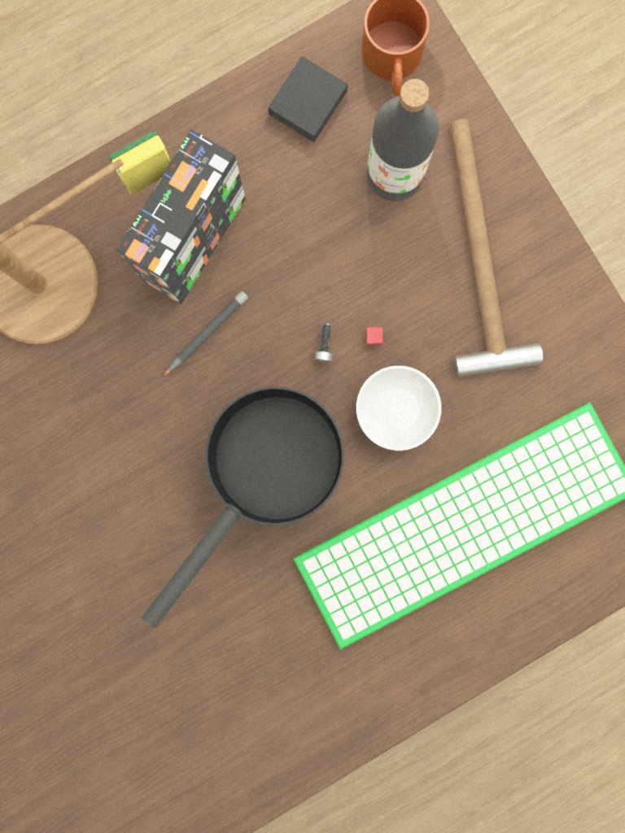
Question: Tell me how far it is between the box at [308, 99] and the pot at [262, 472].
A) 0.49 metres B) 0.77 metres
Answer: A

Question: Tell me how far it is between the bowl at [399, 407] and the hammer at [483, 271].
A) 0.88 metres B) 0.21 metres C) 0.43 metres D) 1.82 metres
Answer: B

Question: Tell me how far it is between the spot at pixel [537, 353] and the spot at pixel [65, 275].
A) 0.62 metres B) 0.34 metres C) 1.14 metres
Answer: A

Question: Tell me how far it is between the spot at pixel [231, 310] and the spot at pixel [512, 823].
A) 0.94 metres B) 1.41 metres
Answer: B

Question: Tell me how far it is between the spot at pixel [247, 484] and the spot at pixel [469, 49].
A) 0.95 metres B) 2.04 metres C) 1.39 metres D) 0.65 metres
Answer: C

